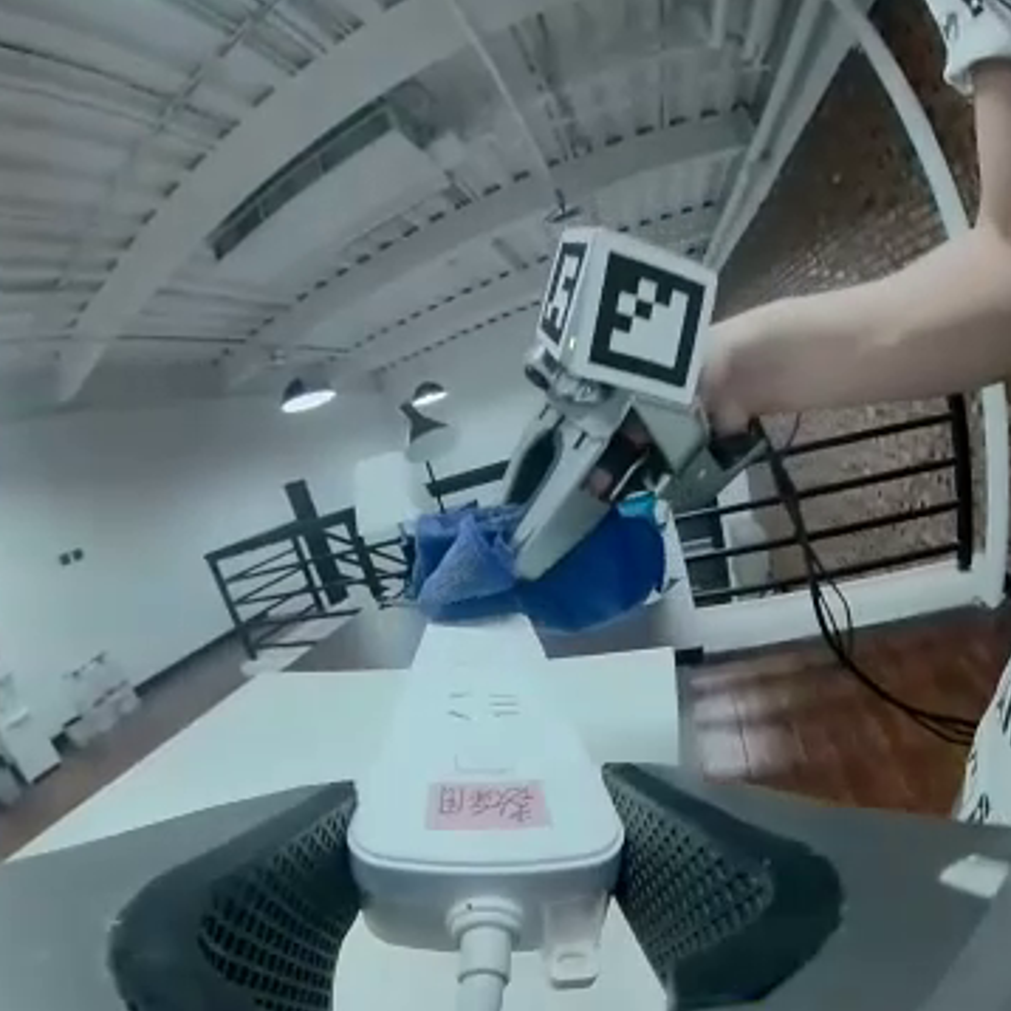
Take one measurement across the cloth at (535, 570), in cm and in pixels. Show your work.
Actual span: about 15.5 cm
Edges: (413, 570), (665, 570)
Span in pixels = 665 - 413 = 252 px
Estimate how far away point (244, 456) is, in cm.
460.2
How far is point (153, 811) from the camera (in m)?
0.436
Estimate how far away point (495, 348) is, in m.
5.127
